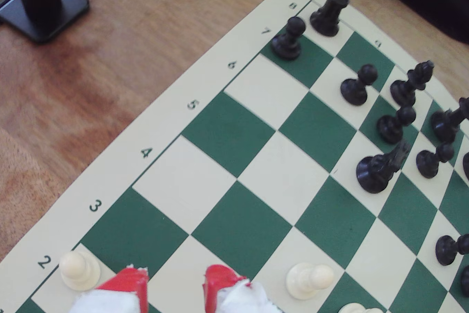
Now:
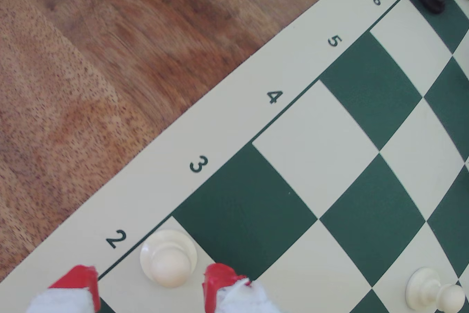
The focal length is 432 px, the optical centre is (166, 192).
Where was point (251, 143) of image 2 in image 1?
[131, 187]
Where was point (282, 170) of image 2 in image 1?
[156, 203]
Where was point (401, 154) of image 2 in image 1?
[259, 178]
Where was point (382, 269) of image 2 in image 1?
[256, 269]
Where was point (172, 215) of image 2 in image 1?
[81, 242]
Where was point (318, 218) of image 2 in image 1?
[190, 234]
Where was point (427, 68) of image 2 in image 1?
[281, 106]
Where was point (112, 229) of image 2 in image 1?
[41, 255]
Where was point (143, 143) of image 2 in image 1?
[57, 196]
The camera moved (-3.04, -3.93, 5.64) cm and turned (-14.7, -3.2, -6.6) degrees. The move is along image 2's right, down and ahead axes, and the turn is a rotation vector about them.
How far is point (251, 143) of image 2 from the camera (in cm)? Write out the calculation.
Same point in image 1: (131, 187)
Lens distortion: small
Corrected for the turn = (131, 187) rotated by (14.7, 3.2, 6.6) degrees = (162, 71)
Parallax in x = 162 − 251 = -89 px
Pixels from centre = 162 − 166 = -4 px
Depth = (focal length × move right − pixels from centre × move ahead) ÷ parallax = (432 × (-3.04) − (-4) × 5.64) ÷ (-89) = (-1313.28 − (-22.56)) ÷ (-89) = -1290.72 ÷ (-89) = 14.5 cm
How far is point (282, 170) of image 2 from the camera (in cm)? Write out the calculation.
Same point in image 1: (156, 203)
Lens distortion: small
Corrected for the turn = (156, 203) rotated by (14.7, 3.2, 6.6) degrees = (186, 91)
Parallax in x = 186 − 282 = -96 px
Pixels from centre = 186 − 166 = 20 px
Depth = (focal length × move right − pixels from centre × move ahead) ÷ parallax = (432 × (-3.04) − 20 × 5.64) ÷ (-96) = (-1313.28 − 112.8) ÷ (-96) = -1426.08 ÷ (-96) = 14.9 cm
